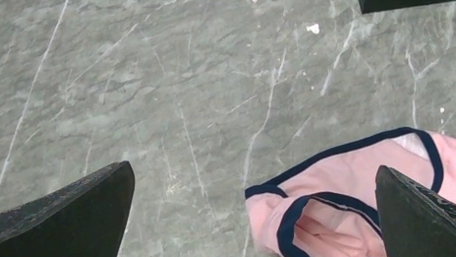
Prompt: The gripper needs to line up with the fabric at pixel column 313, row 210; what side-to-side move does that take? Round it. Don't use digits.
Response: Right by four centimetres.

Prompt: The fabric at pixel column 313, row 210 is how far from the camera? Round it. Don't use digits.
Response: Thirty centimetres.

